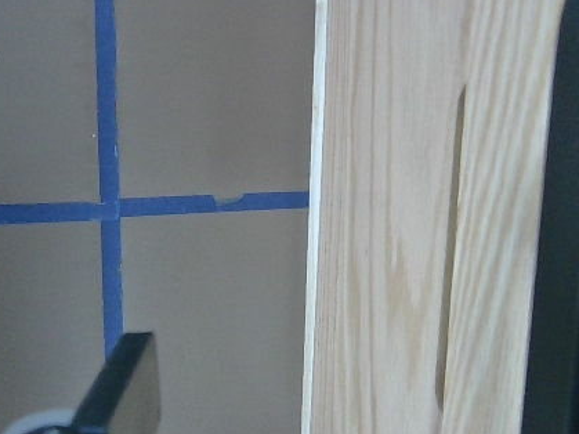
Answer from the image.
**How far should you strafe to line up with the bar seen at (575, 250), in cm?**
4.0 cm to the right, approximately.

